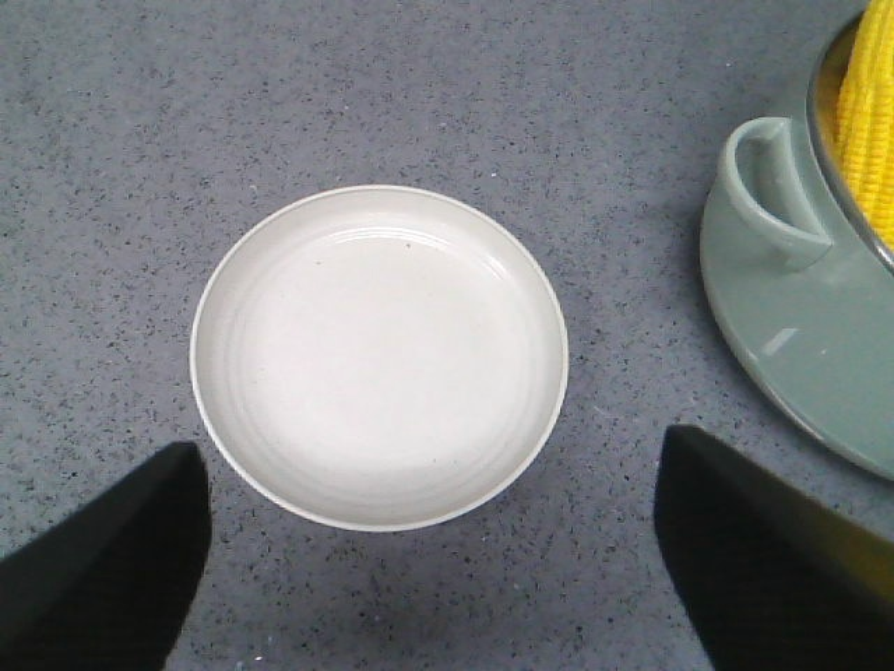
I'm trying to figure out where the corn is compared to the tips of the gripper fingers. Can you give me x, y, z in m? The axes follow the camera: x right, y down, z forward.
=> 0.195, -0.108, 0.197
